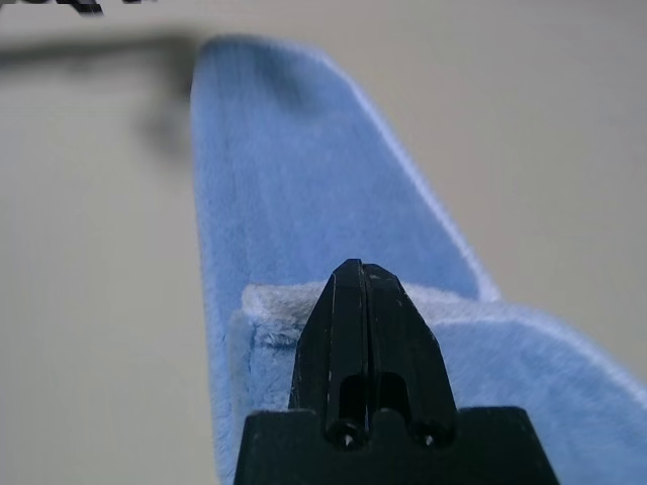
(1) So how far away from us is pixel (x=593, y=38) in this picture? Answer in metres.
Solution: It's 0.399m away.
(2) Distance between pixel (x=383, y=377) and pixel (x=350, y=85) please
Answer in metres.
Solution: It's about 0.247m.
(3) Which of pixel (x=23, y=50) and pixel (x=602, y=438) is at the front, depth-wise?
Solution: That would be pixel (x=602, y=438).
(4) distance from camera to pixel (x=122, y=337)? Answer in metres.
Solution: Its depth is about 0.152m.
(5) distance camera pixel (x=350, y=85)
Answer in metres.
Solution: Approximately 0.283m.
